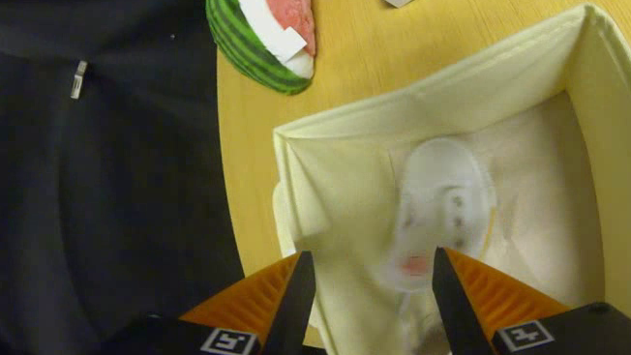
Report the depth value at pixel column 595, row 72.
117 millimetres.

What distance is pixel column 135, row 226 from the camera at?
696 millimetres.

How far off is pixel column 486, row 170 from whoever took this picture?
269 millimetres.

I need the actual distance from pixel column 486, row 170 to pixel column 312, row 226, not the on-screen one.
176 millimetres.

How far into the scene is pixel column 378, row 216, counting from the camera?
283 millimetres.

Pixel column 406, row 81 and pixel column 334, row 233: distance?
208 millimetres.

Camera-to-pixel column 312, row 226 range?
216 millimetres.

